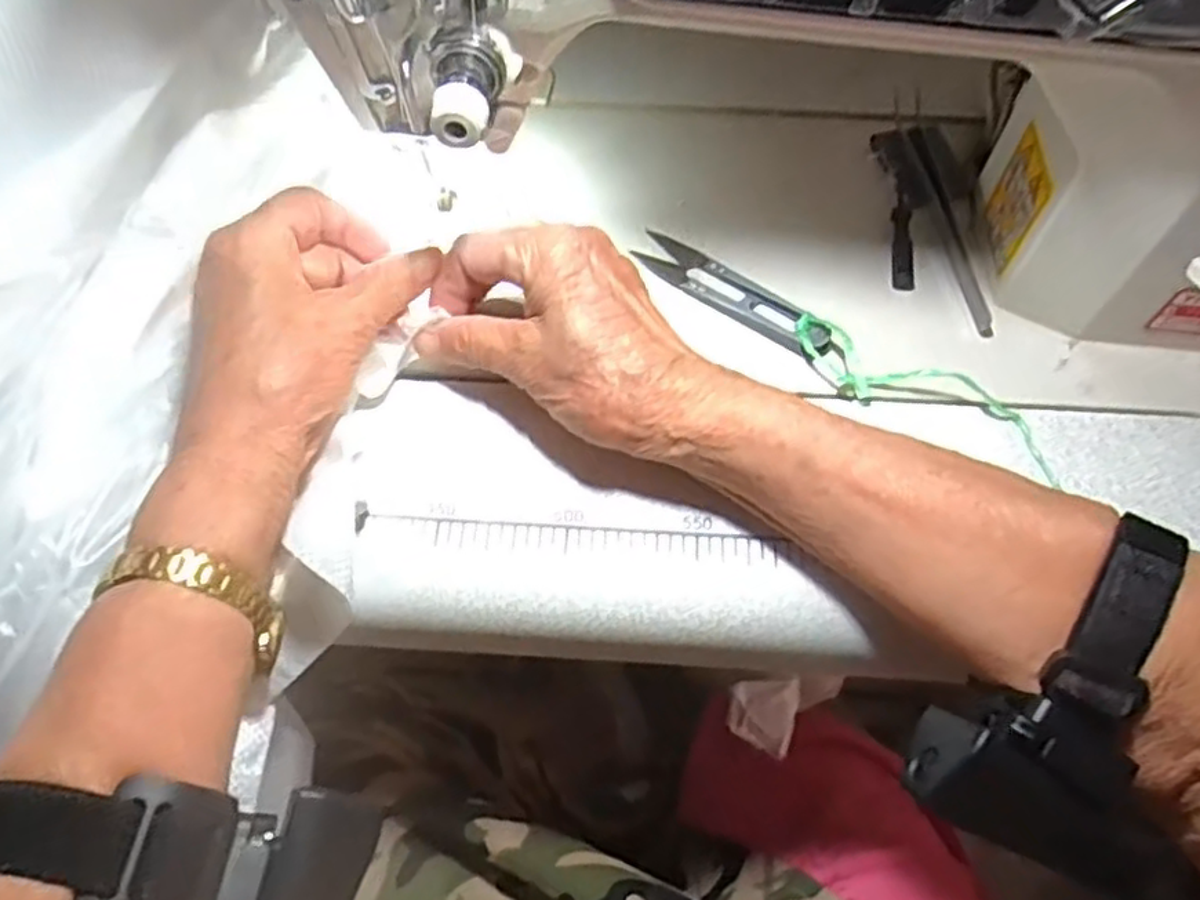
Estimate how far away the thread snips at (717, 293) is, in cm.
37.8
